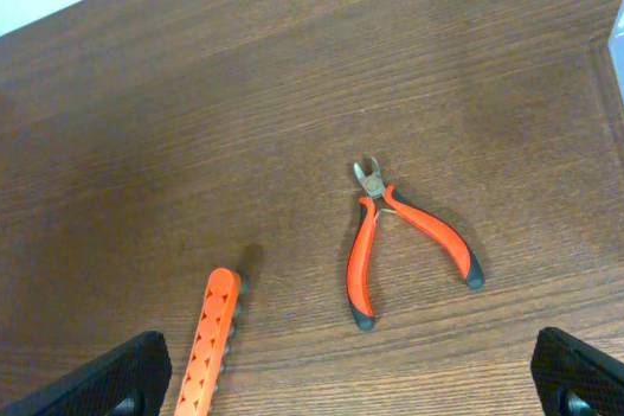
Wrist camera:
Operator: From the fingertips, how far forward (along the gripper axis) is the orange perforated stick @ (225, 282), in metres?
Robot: 0.136 m.
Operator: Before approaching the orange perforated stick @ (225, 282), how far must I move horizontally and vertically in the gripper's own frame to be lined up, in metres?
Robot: Left 0.084 m, down 0.079 m.
